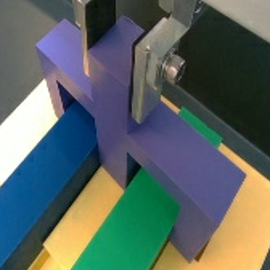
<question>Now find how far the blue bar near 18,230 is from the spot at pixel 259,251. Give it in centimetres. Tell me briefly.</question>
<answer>I get 17.6 cm.</answer>
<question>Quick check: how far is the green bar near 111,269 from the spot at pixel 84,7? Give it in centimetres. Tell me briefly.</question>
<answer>Straight line: 12.0 cm.</answer>
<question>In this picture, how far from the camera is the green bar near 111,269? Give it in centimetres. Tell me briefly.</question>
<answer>Depth: 15.9 cm.</answer>
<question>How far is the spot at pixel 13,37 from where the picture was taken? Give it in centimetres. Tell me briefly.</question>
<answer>Looks like 35.5 cm.</answer>
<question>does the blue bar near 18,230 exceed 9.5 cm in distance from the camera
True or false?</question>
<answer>true</answer>
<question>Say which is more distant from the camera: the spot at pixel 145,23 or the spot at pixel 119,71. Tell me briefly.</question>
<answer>The spot at pixel 145,23, it's more distant.</answer>
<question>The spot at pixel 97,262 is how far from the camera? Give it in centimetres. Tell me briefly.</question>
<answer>Looks like 16.1 cm.</answer>
